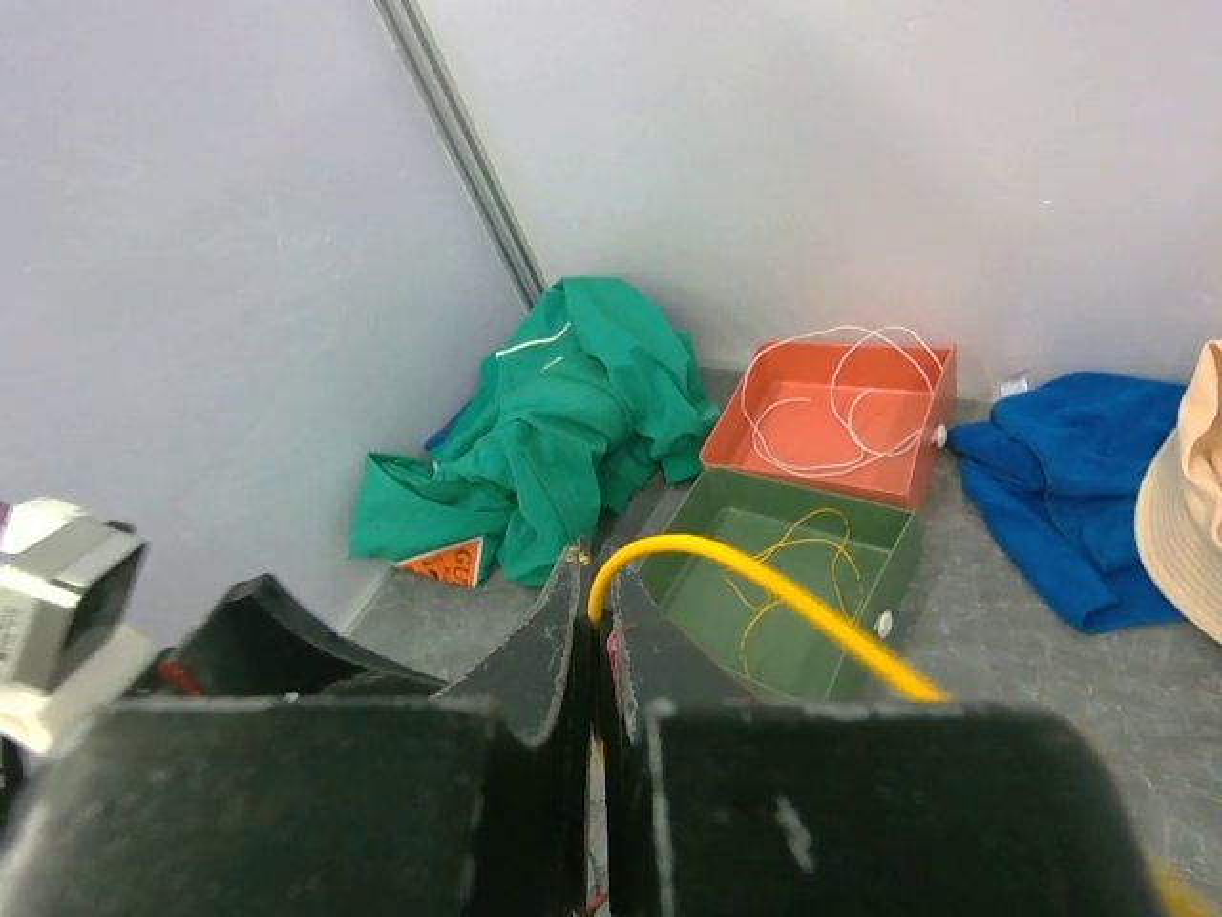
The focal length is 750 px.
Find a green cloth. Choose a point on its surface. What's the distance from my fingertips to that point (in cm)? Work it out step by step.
Where the fingertips would meet: pixel (597, 564), depth ≈ 14.9 cm
Green cloth: pixel (569, 421), depth ≈ 70.5 cm
Ahead = object depth − fingertip depth = 70.5 − 14.9 = 55.6 cm
Right of the fingertips ≈ -3.3 cm
Down from the fingertips ≈ -5.7 cm
Distance = √(ahead² + right² + down²) = √(55.6² + (-3.3)² + (-5.7)²) = 56.0 cm
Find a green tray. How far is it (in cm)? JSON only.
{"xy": [745, 511], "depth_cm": 72.1}
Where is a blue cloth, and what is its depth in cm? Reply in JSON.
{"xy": [1058, 459], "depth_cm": 60.0}
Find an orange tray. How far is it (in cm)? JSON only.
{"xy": [804, 430], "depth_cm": 77.1}
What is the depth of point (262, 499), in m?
0.780
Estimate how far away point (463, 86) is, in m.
0.827
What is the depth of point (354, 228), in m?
0.805
